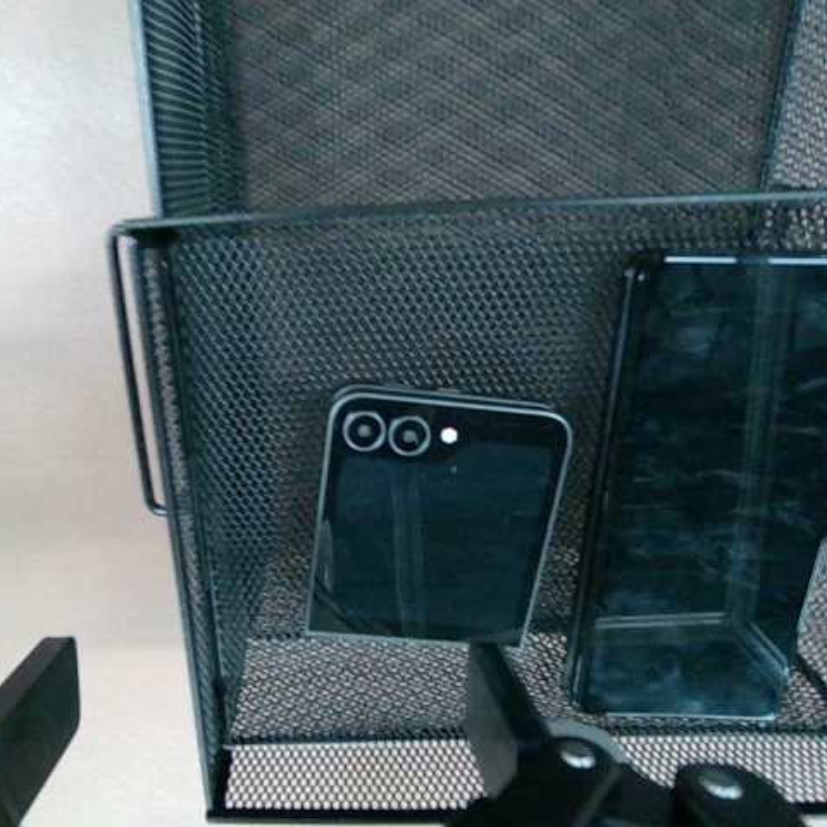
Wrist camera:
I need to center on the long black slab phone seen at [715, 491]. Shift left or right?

right

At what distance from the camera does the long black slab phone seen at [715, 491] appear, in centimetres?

19.9 centimetres

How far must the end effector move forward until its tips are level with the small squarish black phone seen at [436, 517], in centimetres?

5.0 centimetres

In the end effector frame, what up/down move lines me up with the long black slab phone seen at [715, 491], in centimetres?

up by 3.3 centimetres

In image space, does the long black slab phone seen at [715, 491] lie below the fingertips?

no

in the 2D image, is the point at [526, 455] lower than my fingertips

no

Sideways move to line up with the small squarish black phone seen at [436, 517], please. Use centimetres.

right by 4.7 centimetres

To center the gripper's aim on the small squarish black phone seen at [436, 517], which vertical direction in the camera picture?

up

